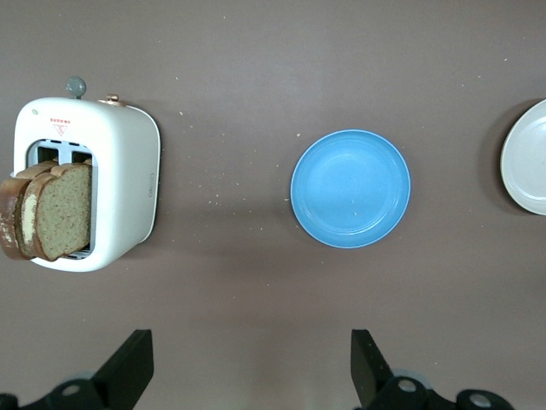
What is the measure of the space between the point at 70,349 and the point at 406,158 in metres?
0.72

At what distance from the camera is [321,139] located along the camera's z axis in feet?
1.77

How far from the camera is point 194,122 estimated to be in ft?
1.83

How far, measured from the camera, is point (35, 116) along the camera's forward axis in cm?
39.9

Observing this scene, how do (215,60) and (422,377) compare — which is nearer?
(215,60)

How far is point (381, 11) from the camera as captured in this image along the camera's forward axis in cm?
52.4

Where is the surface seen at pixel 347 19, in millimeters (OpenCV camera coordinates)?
(117, -291, 527)

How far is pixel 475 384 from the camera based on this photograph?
25.95 inches

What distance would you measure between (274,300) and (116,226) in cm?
31.6

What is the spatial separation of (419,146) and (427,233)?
155mm

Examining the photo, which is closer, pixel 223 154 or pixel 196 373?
pixel 223 154

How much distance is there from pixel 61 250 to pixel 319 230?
380mm

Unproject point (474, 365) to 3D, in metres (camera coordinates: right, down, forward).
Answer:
(0.396, 0.315, 0.650)

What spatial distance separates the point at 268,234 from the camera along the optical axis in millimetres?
598

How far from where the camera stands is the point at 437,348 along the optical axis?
0.64 metres

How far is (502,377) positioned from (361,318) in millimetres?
315

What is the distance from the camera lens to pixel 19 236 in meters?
0.37

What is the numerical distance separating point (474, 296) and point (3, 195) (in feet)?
2.41

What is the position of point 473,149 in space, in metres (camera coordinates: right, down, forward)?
(0.340, -0.093, 0.566)

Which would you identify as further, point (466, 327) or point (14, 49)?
point (466, 327)

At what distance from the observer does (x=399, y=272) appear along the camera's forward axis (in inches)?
24.08
